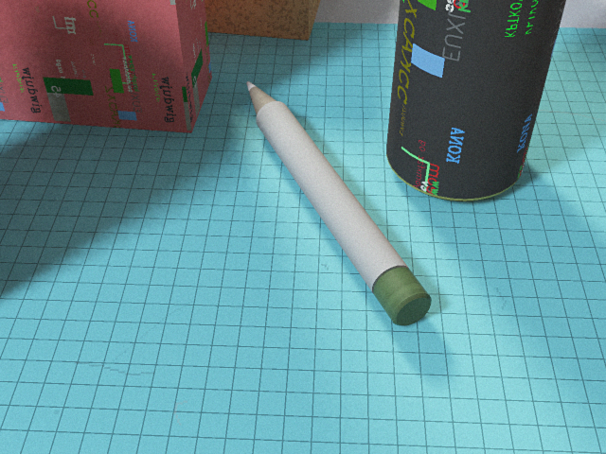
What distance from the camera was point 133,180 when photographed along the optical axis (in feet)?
0.983

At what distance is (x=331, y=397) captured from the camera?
22.9cm

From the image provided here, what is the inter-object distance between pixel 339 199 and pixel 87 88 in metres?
0.116

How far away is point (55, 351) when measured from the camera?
0.241m

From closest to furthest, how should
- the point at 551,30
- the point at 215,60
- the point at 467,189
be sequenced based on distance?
the point at 551,30 < the point at 467,189 < the point at 215,60

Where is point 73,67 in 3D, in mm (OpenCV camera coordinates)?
(-90, -62, 304)

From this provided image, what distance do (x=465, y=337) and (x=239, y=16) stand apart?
20.0cm

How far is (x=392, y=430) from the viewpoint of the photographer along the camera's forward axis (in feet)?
0.726

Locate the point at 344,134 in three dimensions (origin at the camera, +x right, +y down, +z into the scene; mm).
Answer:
(17, -38, 320)

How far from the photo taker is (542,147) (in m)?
0.314

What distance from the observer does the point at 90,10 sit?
28.6cm

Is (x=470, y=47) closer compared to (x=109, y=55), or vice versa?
(x=470, y=47)

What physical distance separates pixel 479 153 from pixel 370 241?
0.051 meters

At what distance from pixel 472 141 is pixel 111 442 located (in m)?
0.151

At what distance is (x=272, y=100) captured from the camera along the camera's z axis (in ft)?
1.036

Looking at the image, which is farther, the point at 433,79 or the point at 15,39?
the point at 15,39

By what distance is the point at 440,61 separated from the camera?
249 mm

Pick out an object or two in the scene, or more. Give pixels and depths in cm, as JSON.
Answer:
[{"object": "marker", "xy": [342, 213], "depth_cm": 26.6}]
